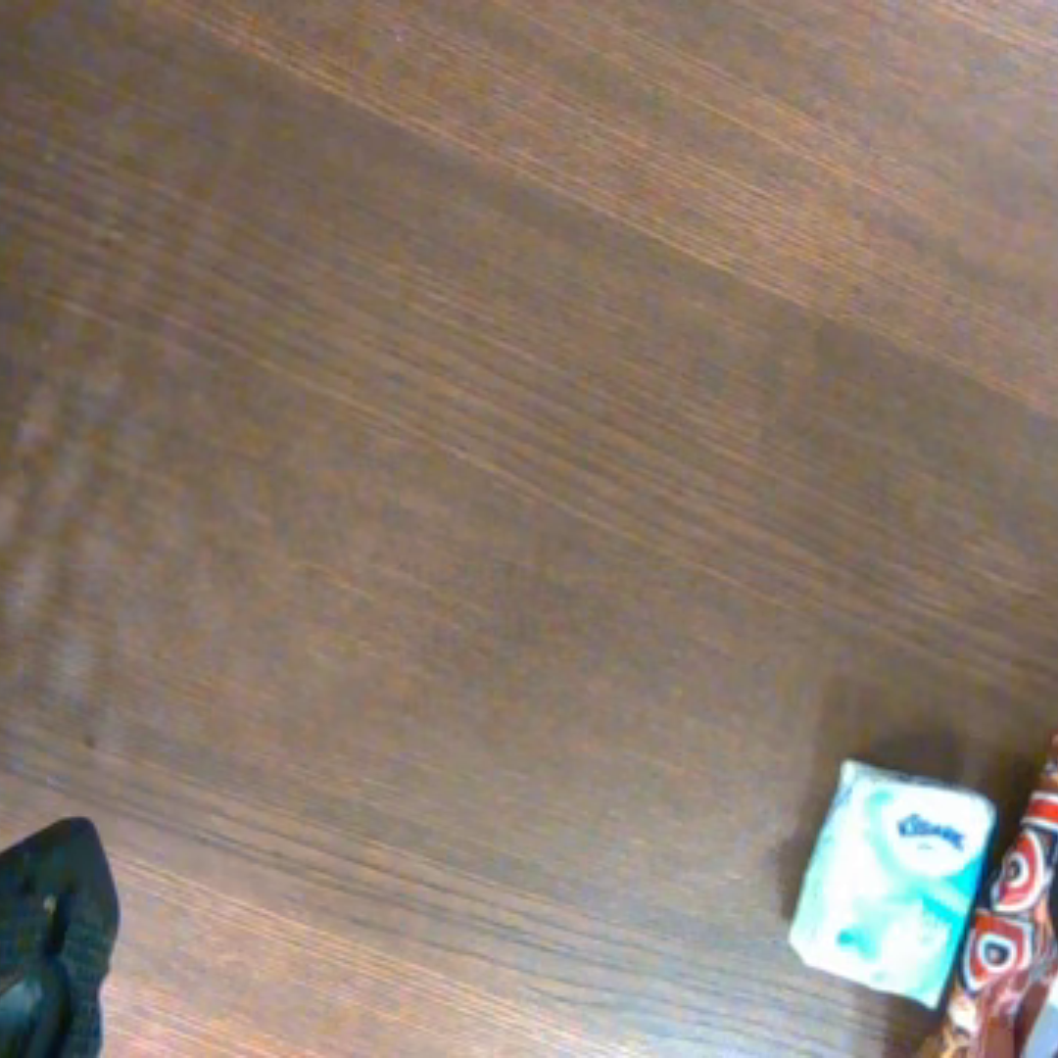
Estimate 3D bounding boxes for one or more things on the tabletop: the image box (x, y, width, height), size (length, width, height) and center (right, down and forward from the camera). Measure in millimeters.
white and blue packet: [791, 761, 205, 247]; [76, 55, 33]; [128, 125, 339] mm

